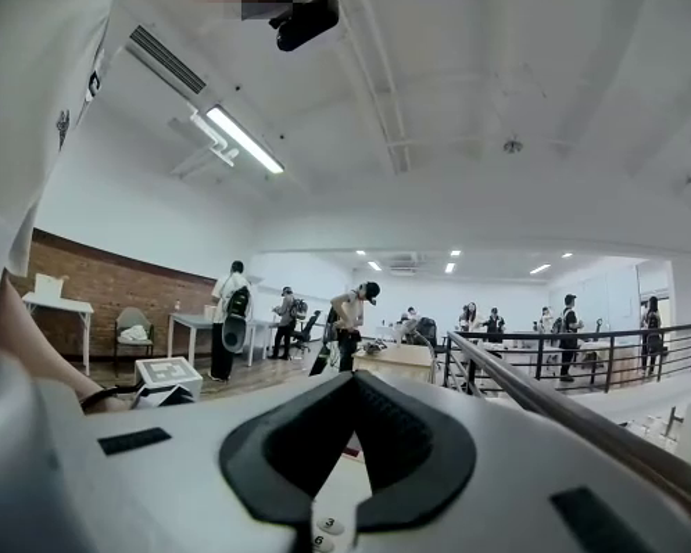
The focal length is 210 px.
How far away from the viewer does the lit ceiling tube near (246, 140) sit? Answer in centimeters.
196.9
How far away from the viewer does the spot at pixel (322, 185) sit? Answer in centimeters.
356.1
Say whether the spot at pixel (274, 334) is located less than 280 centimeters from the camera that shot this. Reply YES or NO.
NO
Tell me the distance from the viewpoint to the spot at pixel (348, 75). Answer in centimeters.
157.1
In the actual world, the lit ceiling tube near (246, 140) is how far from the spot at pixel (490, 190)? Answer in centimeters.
327.1
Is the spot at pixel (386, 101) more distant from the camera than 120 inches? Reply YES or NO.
NO
